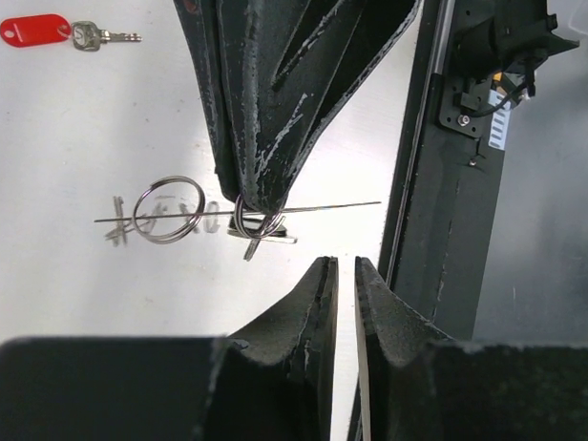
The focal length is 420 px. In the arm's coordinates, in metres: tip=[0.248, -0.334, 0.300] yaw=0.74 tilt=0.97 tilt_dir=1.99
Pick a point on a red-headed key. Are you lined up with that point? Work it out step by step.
Red-headed key: pixel (28, 31)
Going straight down, the gripper lands at: (231, 239)
Error right in the image ≈ -0.164 m
Error up in the image ≈ 0.172 m
Image right, in the arm's axes = (cos(yaw), sin(yaw)) = (cos(0.74), sin(0.74)) = (0.738, 0.674)
Image up, in the arm's axes = (-sin(yaw), cos(yaw)) = (-0.674, 0.738)
Move = error right × image right + error up × image up = -0.164 × (0.738, 0.674) + 0.172 × (-0.674, 0.738) = (-0.237, 0.016) m
Goal = tip + move = (0.248, -0.334) + (-0.237, 0.016) = (0.011, -0.318) m
Distance to move = √((-0.237)² + 0.016²) = 0.238 m
Lined up (within 0.02 m)? 0.238 ≥ 0.02, so no
